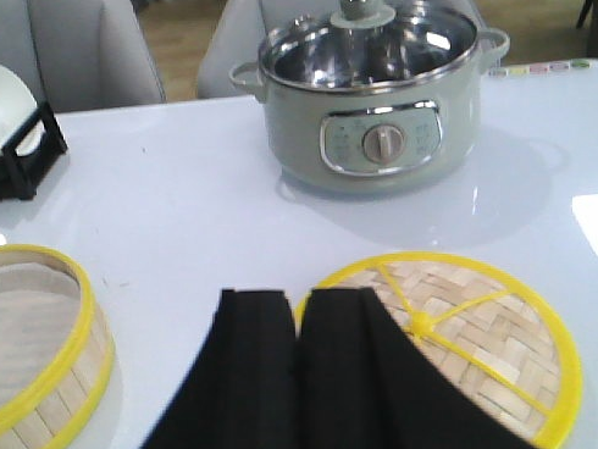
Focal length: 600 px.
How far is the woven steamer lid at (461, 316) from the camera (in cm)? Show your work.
True span ≈ 19.3 cm
Edges: (381, 256), (578, 403)
Span in pixels = √((578 - 381)² + (403 - 256)²) = 246 px
Distance = focal length · true span / span in pixels = 600 · 19.3 / 246 = 47.1 cm
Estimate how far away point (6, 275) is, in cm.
56.2
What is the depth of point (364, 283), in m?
0.515
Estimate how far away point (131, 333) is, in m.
0.538
